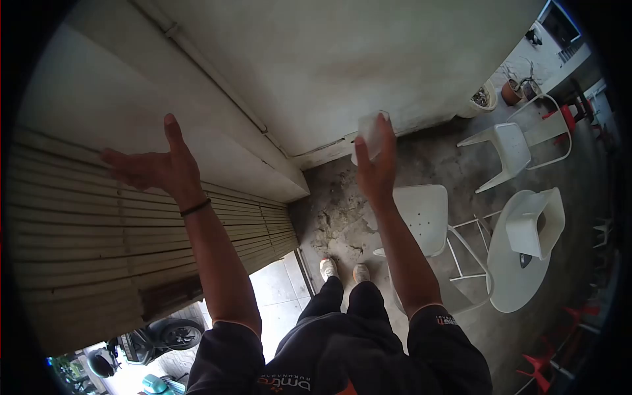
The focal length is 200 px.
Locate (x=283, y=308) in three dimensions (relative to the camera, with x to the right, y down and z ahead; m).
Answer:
(-0.256, 0.821, 1.404)

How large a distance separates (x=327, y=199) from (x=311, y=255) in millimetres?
410

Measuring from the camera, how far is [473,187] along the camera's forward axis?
4.278 ft

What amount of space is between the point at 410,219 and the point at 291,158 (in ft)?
2.36

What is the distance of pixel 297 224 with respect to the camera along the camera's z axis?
4.703 feet

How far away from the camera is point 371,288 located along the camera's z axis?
2.807 feet

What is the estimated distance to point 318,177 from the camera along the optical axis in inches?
58.02

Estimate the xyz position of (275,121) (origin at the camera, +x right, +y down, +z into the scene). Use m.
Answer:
(-0.150, -0.292, 0.692)

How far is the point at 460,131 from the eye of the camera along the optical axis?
133.6 cm

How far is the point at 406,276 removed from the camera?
33.7 centimetres

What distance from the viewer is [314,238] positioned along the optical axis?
1423 mm

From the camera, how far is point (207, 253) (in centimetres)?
26.9

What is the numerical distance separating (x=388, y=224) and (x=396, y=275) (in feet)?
0.35

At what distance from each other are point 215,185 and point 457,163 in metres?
1.66

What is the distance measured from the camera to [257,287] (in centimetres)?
140.6

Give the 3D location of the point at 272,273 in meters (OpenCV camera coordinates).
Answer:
(-0.322, 0.539, 1.425)

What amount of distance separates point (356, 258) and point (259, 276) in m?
0.72

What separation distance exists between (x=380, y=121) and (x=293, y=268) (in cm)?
129.3
